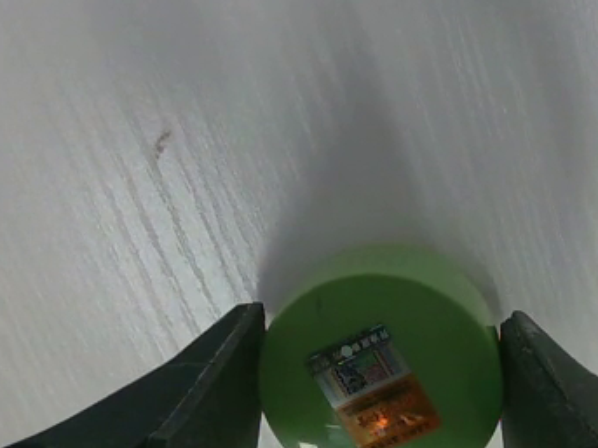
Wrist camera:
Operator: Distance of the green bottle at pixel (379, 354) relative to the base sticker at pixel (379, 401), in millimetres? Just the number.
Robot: 10
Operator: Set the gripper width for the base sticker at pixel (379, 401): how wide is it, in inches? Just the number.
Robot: 0.6
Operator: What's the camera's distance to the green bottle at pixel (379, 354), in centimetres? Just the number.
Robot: 12.7
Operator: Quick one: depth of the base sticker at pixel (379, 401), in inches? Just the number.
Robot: 5.1
